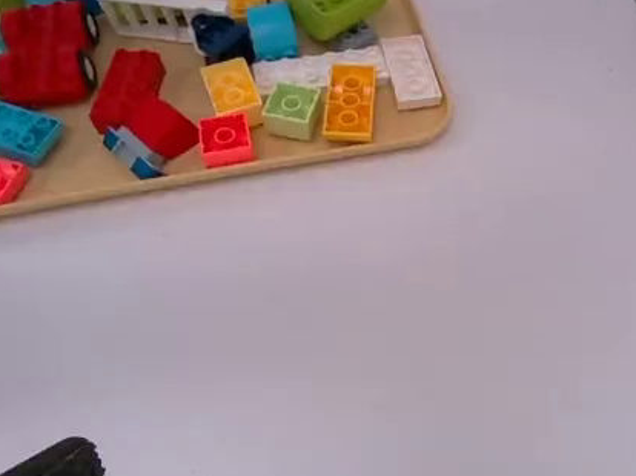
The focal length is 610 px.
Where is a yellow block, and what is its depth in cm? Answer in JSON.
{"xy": [229, 86], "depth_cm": 41.3}
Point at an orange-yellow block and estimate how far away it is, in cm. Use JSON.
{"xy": [349, 106], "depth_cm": 40.8}
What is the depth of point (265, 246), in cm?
38.0
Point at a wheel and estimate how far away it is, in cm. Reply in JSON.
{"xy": [86, 65], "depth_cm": 42.9}
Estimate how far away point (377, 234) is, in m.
0.385
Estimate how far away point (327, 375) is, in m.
0.338
